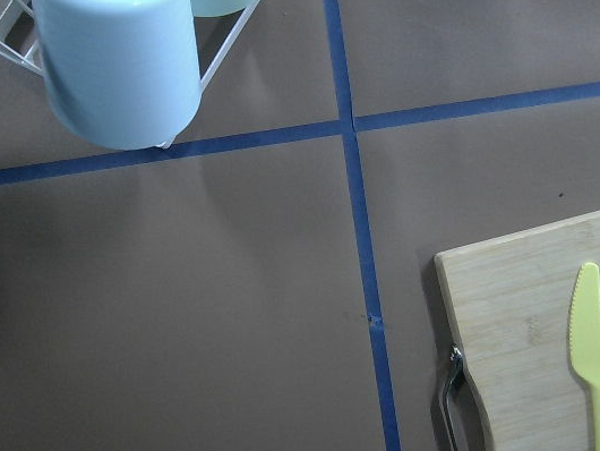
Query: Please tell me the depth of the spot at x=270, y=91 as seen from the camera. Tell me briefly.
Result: Depth: 35.0 cm.
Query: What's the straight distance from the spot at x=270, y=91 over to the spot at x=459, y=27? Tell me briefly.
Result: Best guess: 13.2 cm.
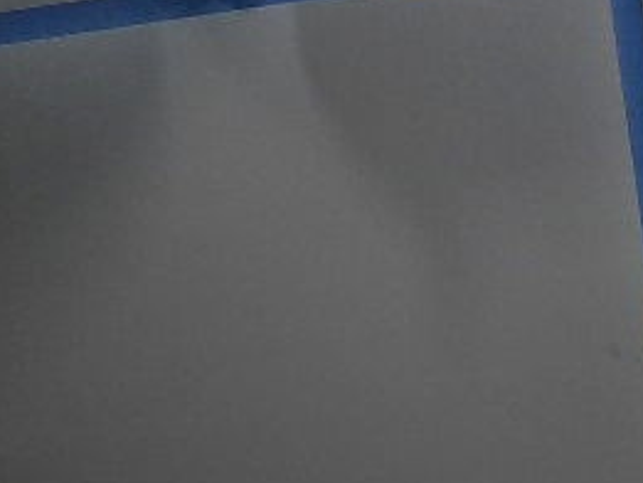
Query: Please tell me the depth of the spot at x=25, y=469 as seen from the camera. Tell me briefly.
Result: Depth: 37.4 cm.
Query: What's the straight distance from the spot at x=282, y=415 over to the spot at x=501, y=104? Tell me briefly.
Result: Best guess: 11.7 cm.
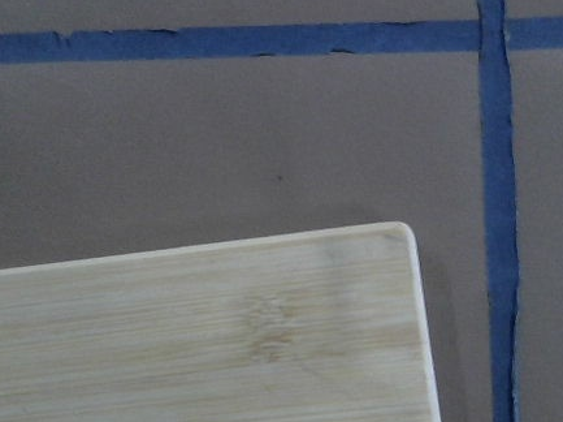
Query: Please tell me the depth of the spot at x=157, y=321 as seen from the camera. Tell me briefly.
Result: Depth: 16.5 cm.
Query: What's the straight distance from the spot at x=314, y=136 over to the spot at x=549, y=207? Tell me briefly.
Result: Best guess: 7.4 cm.
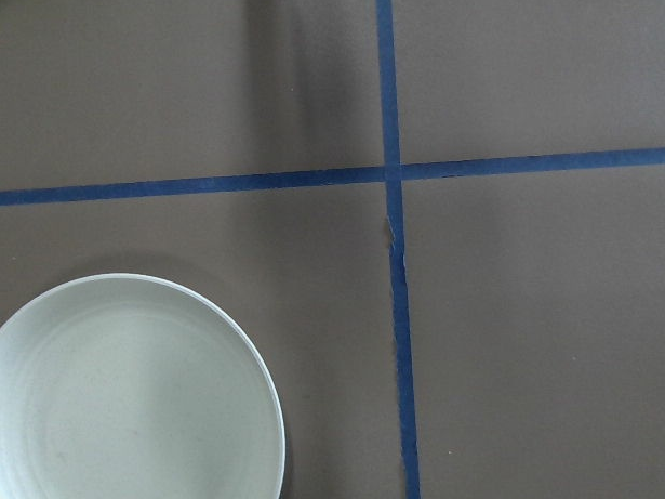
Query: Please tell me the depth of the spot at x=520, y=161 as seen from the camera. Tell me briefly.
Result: Depth: 31.5 cm.
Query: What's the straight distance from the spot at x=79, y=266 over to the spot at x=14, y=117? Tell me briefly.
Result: Best guess: 11.2 cm.
